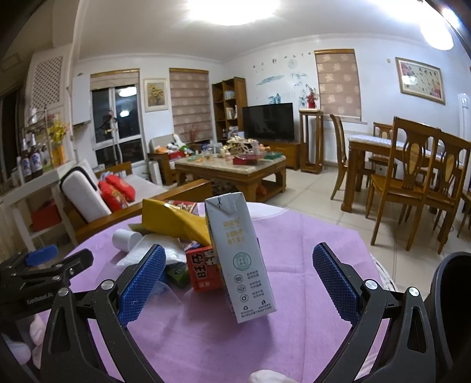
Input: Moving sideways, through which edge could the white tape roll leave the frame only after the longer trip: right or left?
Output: right
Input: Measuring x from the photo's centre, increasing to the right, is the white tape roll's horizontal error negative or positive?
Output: negative
